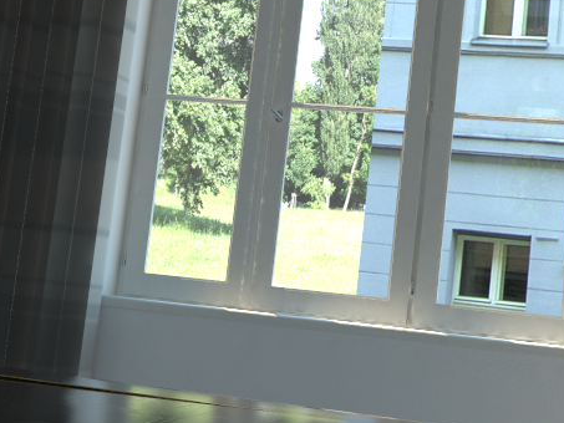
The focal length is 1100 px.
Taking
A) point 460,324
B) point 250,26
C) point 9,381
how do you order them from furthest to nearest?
point 250,26
point 460,324
point 9,381

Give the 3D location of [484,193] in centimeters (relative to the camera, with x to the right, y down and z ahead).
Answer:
(63, -6, 342)

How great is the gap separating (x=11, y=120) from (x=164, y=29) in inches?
23.5

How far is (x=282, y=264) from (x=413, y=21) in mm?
891

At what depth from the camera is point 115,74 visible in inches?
144

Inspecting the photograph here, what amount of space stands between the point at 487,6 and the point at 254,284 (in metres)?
1.16

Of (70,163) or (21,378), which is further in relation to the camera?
(70,163)

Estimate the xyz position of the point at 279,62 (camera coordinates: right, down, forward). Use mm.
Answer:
(-8, -492, 3631)

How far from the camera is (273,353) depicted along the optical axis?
3431mm

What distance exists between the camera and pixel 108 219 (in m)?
3.54

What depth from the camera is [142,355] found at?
3.54 m

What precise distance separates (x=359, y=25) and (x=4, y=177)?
125 cm

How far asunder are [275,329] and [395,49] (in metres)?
0.97

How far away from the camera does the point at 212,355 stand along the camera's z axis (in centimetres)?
348

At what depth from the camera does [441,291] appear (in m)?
3.42

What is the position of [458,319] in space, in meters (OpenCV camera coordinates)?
(0.54, 0.33, 3.39)

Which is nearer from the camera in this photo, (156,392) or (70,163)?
(156,392)

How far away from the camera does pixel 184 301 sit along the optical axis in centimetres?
365

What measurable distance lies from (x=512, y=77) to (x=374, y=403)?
1.10m

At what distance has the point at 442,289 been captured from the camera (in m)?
3.42

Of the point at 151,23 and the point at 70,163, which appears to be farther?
the point at 151,23

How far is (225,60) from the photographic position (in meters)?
3.69

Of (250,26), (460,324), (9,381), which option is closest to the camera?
(9,381)
